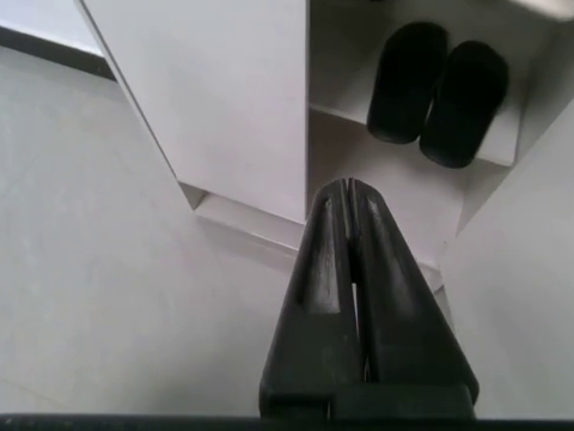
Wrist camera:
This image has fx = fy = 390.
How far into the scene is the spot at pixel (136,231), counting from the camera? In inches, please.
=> 39.4 in.
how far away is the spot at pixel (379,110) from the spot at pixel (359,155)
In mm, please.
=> 300 mm.
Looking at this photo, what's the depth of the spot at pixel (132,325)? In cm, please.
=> 89.6 cm.
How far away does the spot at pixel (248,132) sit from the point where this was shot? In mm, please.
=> 604 mm.
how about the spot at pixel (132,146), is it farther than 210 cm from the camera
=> No.
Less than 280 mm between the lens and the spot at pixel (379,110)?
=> No.
